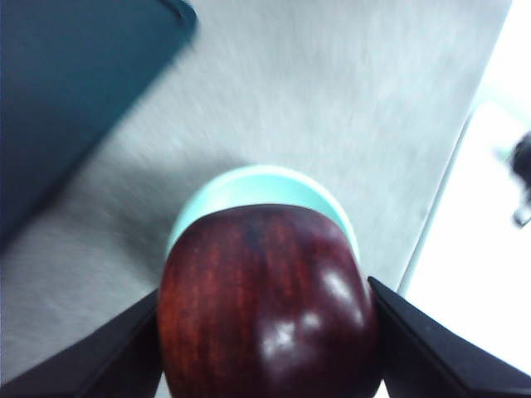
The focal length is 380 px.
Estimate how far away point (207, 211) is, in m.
0.264
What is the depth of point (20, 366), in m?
0.222
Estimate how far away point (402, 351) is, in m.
0.092
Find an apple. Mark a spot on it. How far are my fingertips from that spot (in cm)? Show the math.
Where the fingertips would meet: at (274, 289), depth ~ 12.3 cm
Apple: at (266, 310), depth ~ 8.6 cm
Forward = object depth - fingertip depth = 8.6 - 12.3 = -3.7 cm
Right of the fingertips ~ -0.2 cm
Down from the fingertips ~ -0.4 cm
Straight-line distance = sqrt(forward**2 + right**2 + down**2) = sqrt((-3.7)**2 + (-0.2)**2 + (-0.4)**2) = 3.7 cm
